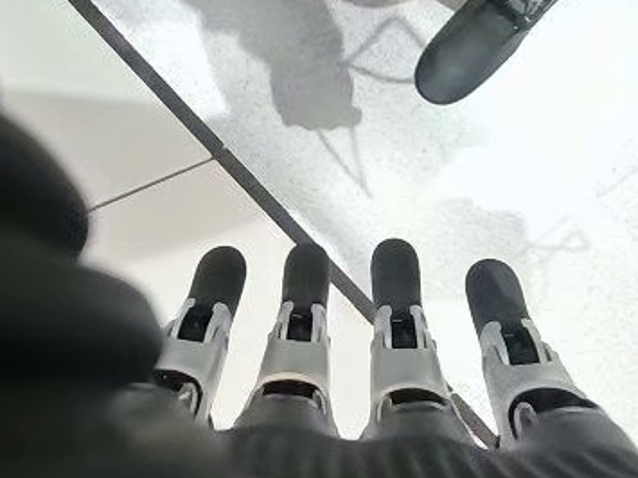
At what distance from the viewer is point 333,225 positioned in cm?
58.2

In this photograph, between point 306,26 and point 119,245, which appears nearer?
point 119,245

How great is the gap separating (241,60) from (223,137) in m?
0.080

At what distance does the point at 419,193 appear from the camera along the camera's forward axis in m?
0.564

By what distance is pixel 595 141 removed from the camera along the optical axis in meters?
0.532

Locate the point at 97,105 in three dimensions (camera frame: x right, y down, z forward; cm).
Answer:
(-17.5, -10.5, 42.6)

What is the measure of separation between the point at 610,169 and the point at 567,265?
10.1 centimetres

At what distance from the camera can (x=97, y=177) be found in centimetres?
37.1

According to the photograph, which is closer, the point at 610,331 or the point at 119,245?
the point at 119,245

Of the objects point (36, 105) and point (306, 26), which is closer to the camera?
point (36, 105)

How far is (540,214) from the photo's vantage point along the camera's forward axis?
55.2 cm

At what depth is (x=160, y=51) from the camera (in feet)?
1.865

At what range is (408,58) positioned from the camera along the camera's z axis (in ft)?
1.761

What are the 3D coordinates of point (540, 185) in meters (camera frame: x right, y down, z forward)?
(0.221, -0.053, 0.547)

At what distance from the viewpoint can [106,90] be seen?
0.448 metres

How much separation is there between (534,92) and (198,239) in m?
0.353

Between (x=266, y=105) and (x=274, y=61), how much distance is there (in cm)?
4.3

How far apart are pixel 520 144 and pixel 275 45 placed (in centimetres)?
26.4

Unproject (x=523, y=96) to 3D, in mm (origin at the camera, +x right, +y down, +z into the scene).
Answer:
(197, -138, 532)

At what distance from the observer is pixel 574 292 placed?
0.558 m

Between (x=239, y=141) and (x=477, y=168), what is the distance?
9.79 inches
